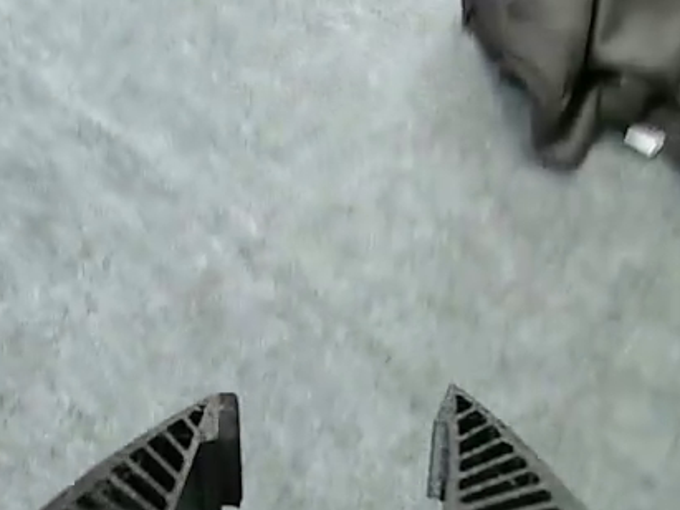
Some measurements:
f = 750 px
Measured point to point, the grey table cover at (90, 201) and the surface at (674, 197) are 26 cm apart.
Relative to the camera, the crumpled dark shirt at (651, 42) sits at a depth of 34 cm.
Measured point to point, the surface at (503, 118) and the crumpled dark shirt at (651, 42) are 7 cm apart.
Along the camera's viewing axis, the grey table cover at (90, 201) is 34 cm out.
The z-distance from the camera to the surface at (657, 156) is 35 cm.
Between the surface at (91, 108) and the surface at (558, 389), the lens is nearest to the surface at (558, 389).
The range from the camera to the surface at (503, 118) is 36 cm.
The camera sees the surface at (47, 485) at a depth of 28 cm.
